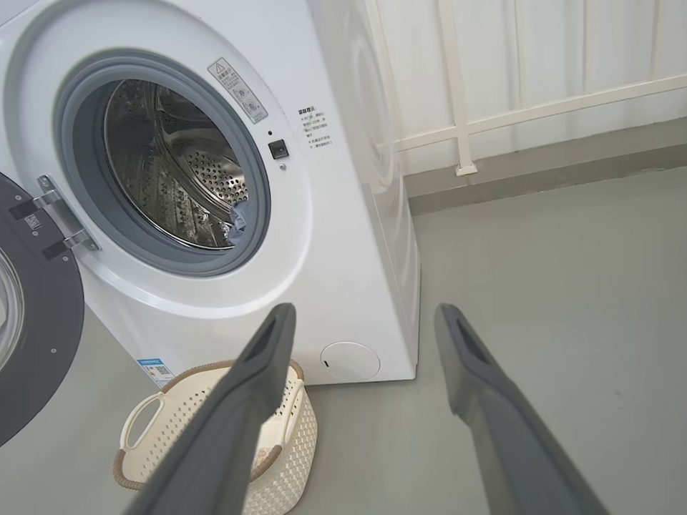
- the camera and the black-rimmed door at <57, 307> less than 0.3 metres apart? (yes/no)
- No.
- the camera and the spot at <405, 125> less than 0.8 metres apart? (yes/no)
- No.
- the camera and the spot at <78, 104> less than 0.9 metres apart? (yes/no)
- Yes.
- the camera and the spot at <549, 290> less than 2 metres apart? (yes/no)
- Yes.
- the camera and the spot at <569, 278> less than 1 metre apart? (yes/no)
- Yes.
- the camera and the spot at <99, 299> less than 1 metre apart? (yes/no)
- Yes.
